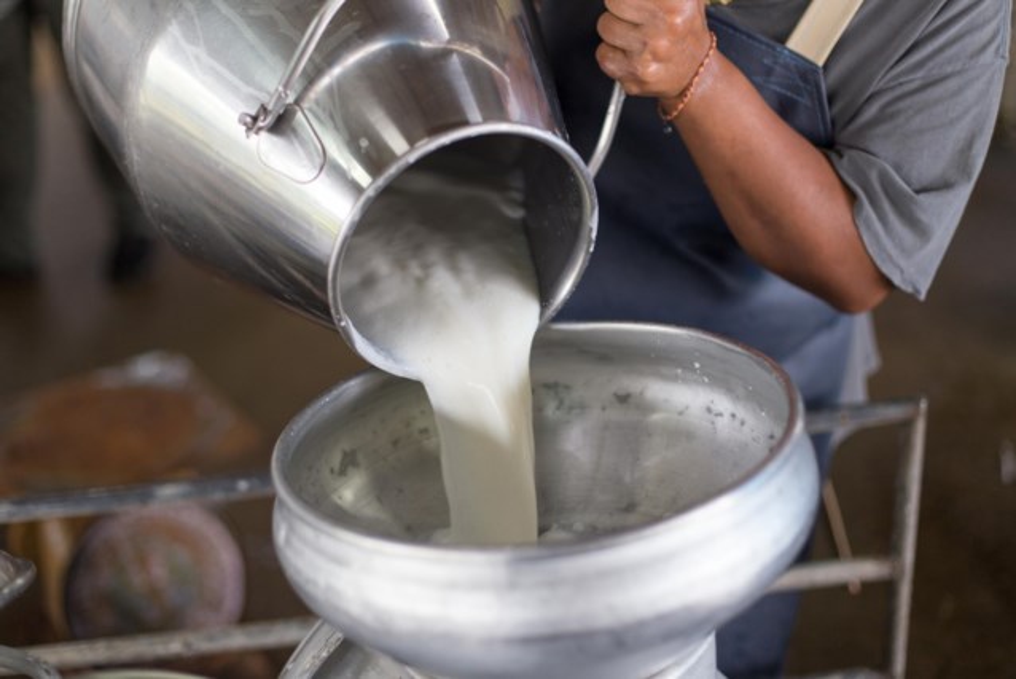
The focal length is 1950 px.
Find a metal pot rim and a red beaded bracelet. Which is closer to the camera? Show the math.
Metal pot rim: pixel (558, 547), depth ~ 108.6 cm
Red beaded bracelet: pixel (690, 85), depth ~ 140.7 cm
Depths: 108.6 < 140.7
Answer: metal pot rim
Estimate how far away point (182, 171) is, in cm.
129.8
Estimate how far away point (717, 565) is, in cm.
111.3
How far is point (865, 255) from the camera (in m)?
1.50
